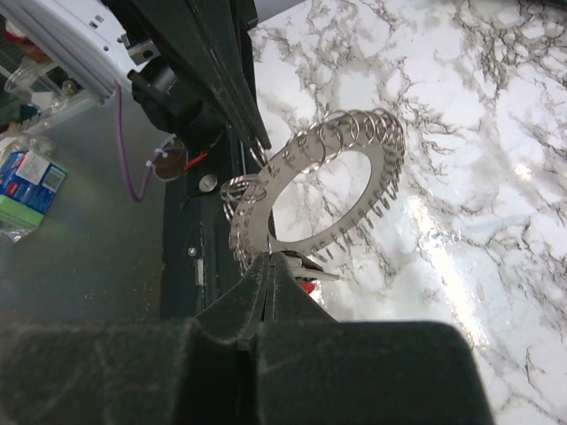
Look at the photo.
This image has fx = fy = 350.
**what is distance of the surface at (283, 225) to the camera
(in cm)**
~41.7 centimeters.

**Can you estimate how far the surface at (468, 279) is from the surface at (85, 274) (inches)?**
~19.6 inches.

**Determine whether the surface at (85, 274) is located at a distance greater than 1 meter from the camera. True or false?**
False.

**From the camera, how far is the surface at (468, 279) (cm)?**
~31.3 centimeters.

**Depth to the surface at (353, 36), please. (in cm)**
~52.8 centimeters.

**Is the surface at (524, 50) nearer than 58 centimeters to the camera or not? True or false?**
True.

